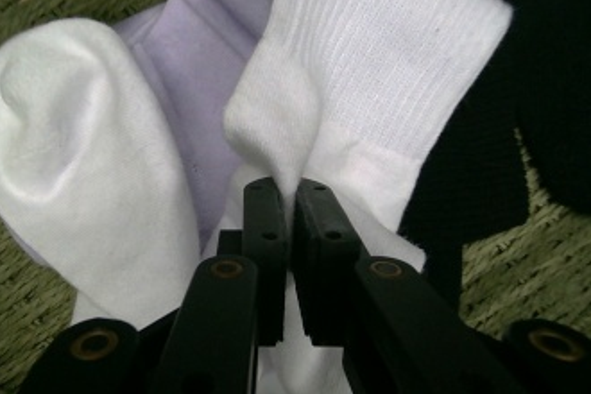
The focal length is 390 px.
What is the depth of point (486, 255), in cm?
17.2
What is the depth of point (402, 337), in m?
0.058
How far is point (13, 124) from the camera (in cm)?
12.8
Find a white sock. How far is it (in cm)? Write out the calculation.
Position in the image: (85, 179)
Edge pixels: (0, 214), (172, 142)
Span in the image = sqrt((172 - 0)^2 + (214 - 142)^2) = 186 px
Actual span: about 6.3 cm
Depth = focal length * actual span / span in the image = 390 * 6.3 / 186 = 13.2 cm
